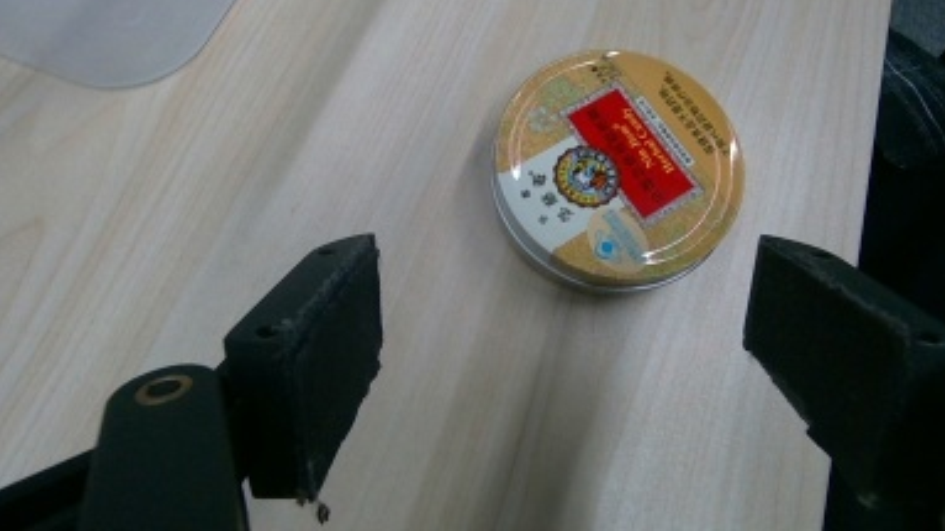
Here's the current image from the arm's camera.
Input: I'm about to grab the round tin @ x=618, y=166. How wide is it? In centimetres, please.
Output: 6.9
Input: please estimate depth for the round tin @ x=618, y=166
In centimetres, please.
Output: 14.7
